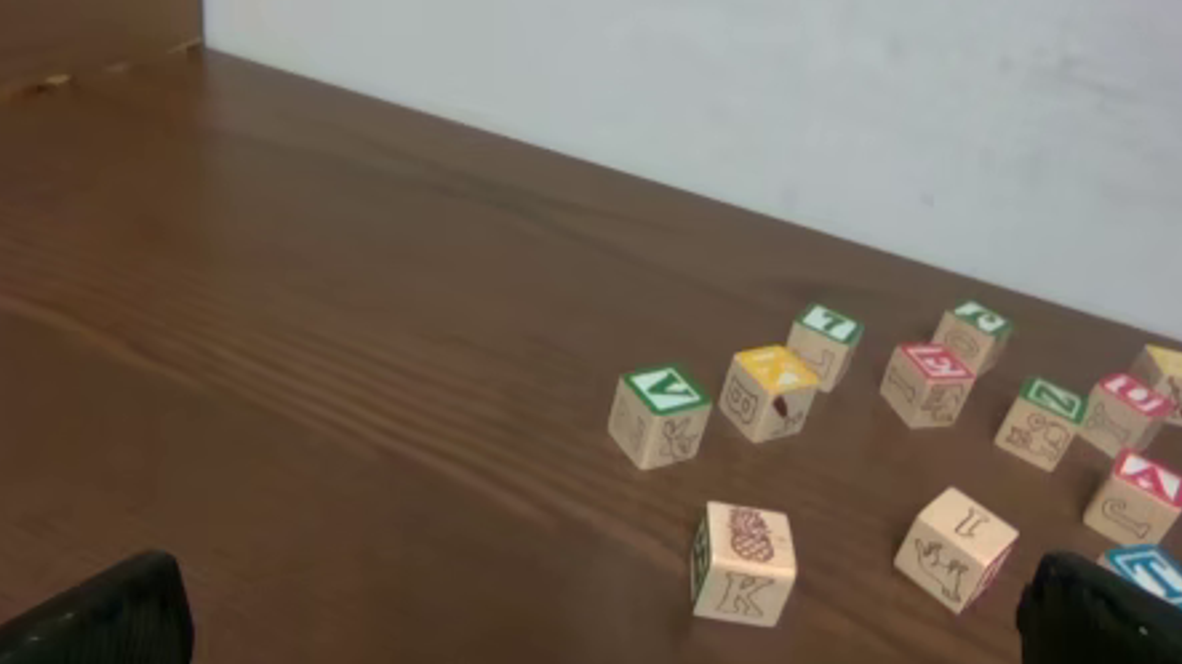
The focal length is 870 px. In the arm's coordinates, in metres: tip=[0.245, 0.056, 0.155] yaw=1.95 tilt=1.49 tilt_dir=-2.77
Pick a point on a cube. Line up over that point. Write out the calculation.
Cube: pixel (743, 542)
Where the gripper would land: below the picture
Offset right in the picture ≈ 0.077 m
Offset up in the picture ≈ 0.151 m
Picture right, in the arm's axes = (cos(yaw), sin(yaw)) = (cos(1.95), sin(1.95)) = (-0.370, 0.929)
Picture up, in the arm's axes = (-sin(yaw), cos(yaw)) = (-0.929, -0.370)
Move = offset right × picture right + offset up × picture up = 0.077 × (-0.370, 0.929) + 0.151 × (-0.929, -0.370) = (-0.169, 0.016) m
New position = tip + move = (0.245, 0.056) + (-0.169, 0.016) = (0.076, 0.072) m
Length of the move = √((-0.169)² + 0.016²) = 0.170 m
Lined up before moving (within 0.02 m)? 0.170 ≥ 0.02, so no
